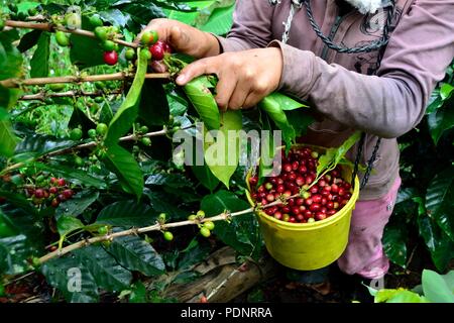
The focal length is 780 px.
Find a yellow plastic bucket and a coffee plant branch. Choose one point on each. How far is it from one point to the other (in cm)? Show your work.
Yellow plastic bucket: pixel (308, 234), depth ≈ 170.9 cm
Coffee plant branch: pixel (156, 228), depth ≈ 154.3 cm
Difference in the image plane ≈ 31.9 cm
Depth difference = 170.9 - 154.3 = 16.6 cm
Total distance = sqrt(difference in the image plane^2 + depth difference^2) = sqrt(31.9^2 + 16.6^2) = 36.0 cm
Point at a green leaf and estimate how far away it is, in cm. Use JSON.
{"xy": [127, 105], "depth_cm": 120.4}
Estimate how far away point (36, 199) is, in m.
1.72
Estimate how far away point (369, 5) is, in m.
1.58
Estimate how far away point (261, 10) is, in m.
1.78
